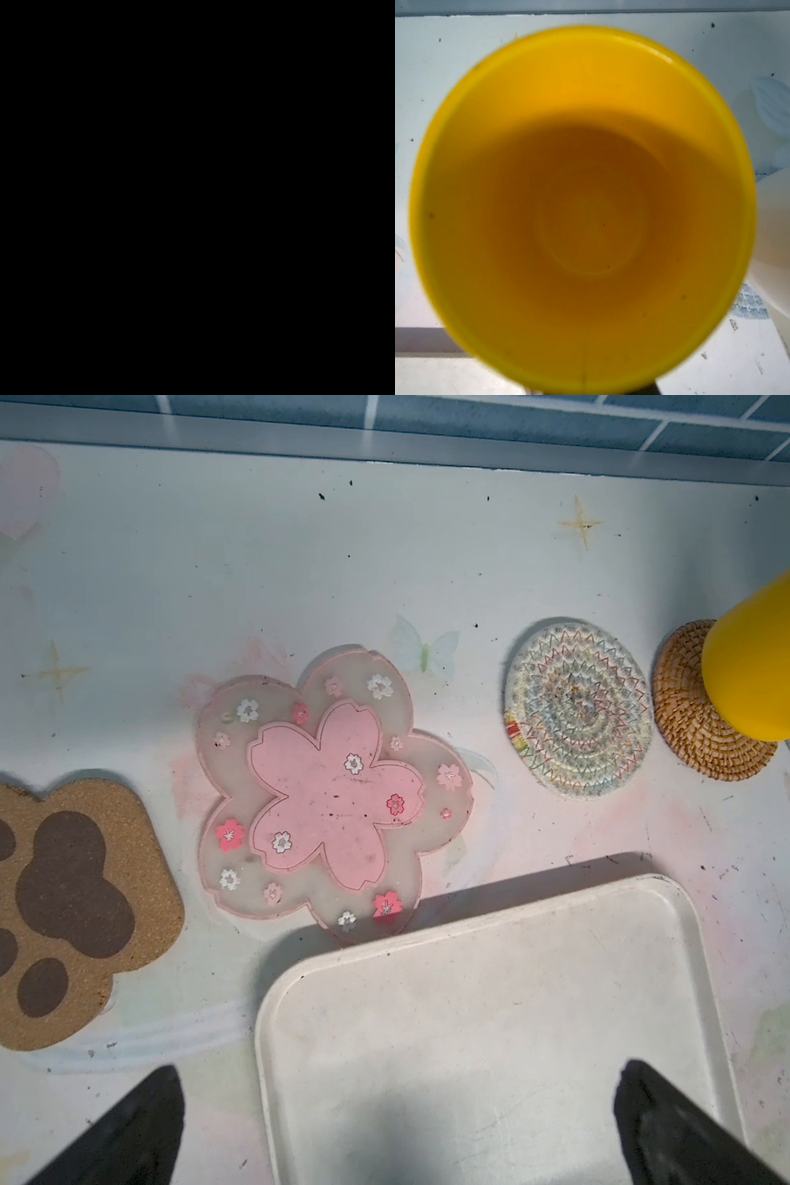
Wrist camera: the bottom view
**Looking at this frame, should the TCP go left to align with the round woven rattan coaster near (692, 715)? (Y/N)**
N

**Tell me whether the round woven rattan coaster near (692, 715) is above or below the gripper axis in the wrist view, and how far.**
In the wrist view, the vertical jog that puts the tool tip in line with the round woven rattan coaster near (692, 715) is 0.5 in up.

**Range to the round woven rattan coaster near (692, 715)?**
The depth at the round woven rattan coaster near (692, 715) is 11.9 in.

